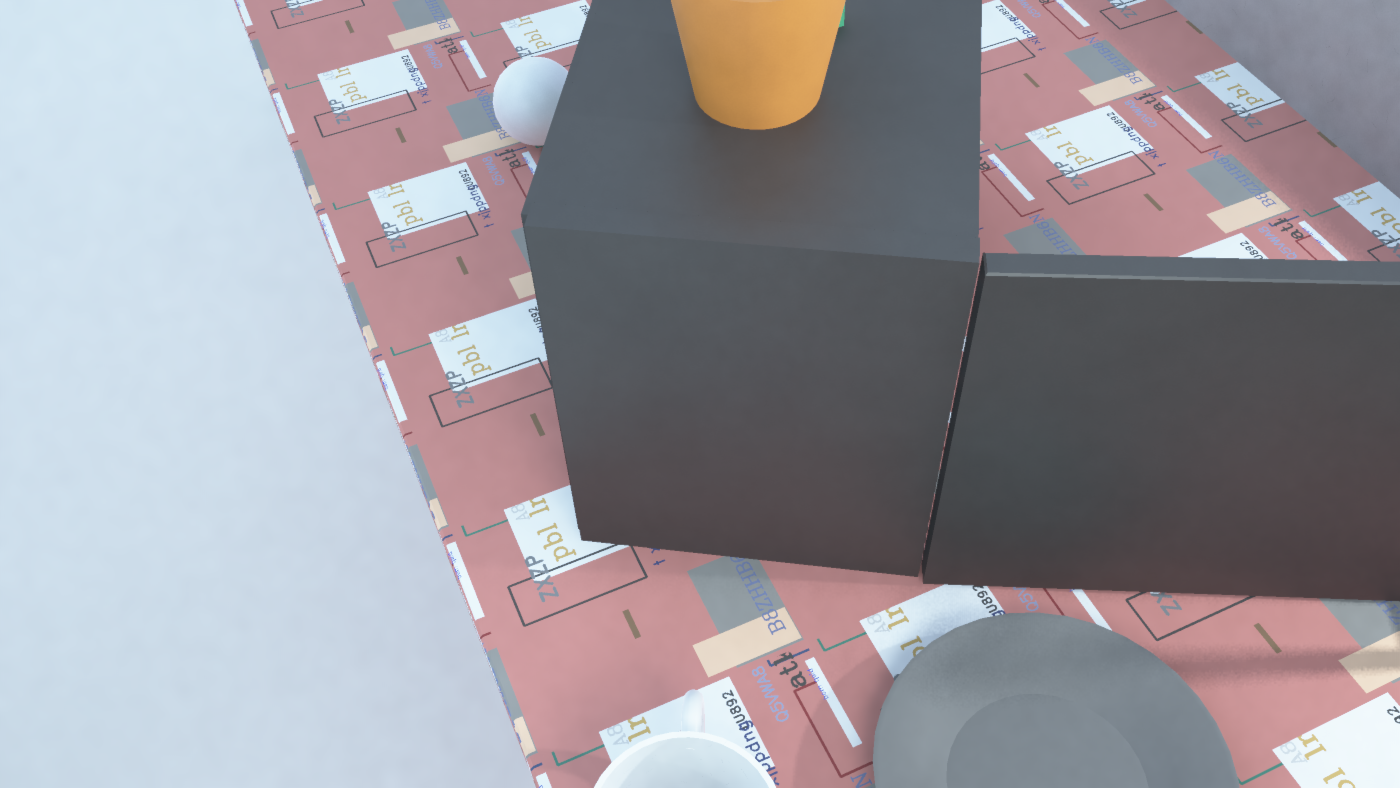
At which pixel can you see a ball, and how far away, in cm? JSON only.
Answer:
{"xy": [528, 98], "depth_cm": 96.9}

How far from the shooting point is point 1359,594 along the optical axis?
2.426 feet

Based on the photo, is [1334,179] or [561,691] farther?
[1334,179]

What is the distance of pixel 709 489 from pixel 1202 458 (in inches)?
10.16

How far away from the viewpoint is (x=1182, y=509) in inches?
26.98

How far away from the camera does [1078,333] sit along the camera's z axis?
58.5cm

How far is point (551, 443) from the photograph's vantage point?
2.738 ft

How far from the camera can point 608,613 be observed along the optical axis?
2.478 feet

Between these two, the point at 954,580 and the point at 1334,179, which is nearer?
the point at 954,580

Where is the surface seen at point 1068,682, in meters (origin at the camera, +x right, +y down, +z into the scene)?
(0.202, 0.158, 0.711)

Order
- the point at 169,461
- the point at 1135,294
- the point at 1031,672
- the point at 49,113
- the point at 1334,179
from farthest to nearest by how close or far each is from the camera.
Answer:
the point at 49,113 → the point at 169,461 → the point at 1334,179 → the point at 1031,672 → the point at 1135,294

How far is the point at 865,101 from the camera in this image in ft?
2.082

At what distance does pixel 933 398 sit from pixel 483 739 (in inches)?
38.40

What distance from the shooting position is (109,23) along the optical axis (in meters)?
2.348

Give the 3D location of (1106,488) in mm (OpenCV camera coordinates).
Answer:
(211, 49, 675)

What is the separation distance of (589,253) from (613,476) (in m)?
0.175

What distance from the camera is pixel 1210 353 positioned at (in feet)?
1.935

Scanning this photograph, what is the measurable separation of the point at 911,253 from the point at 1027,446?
0.141 metres
